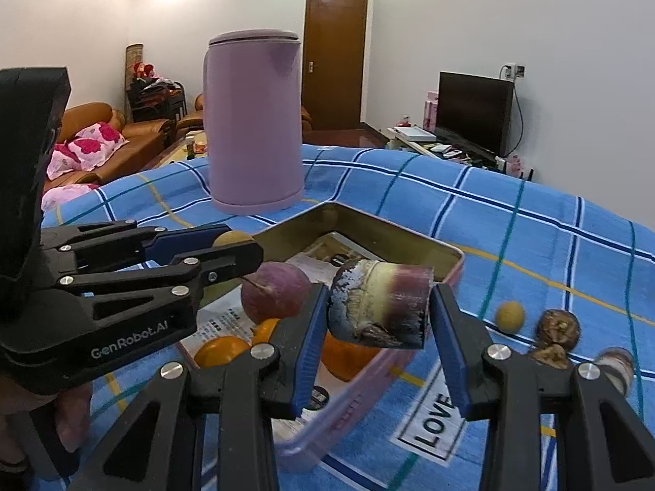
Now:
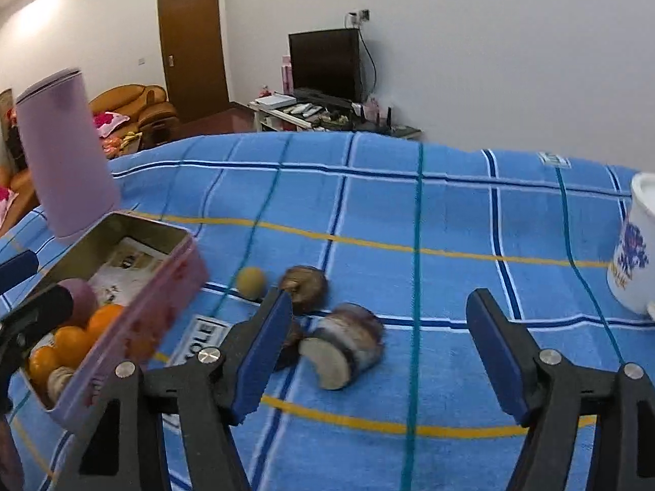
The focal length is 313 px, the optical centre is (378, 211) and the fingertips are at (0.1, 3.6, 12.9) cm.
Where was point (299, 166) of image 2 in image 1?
[535, 215]
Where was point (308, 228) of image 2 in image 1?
[547, 276]
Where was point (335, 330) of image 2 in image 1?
[619, 367]
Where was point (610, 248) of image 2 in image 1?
out of view
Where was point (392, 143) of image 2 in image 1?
[609, 215]
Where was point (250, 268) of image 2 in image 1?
[511, 302]
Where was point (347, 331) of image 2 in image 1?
[626, 369]
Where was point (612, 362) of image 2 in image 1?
out of view
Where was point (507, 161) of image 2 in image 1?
out of view
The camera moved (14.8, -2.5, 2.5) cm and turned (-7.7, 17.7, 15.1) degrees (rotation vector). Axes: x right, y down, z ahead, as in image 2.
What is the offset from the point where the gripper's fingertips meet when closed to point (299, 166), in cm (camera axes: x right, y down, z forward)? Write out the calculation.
Same point in image 1: (535, 215)
Lens distortion: too large to triangulate
Depth ≈ 33.4 cm
Right of the camera ≈ -8.7 cm
Down from the camera ≈ -5.0 cm
Offset = (right, down, depth) - fingertips = (-8.7, -5.0, 33.4) - (0.1, 3.6, 12.9) = (-8.8, -8.6, 20.5) cm
Would closing now pinch that exact spot? no
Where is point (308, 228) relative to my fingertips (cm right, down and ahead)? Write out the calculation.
Same point in image 1: (547, 276)
Lens distortion: too large to triangulate
Depth ≈ 29.2 cm
Right of the camera = (x - centre x) · depth / focal length = (308 - 378) · 29.2 / 313 = -6.5 cm
Down from the camera = (y - centre y) · depth / focal length = (228 - 211) · 29.2 / 313 = 1.6 cm
Offset = (right, down, depth) - fingertips = (-6.5, 1.6, 29.2) - (0.1, 3.6, 12.9) = (-6.6, -2.0, 16.3) cm
Would closing now pinch that exact spot? no
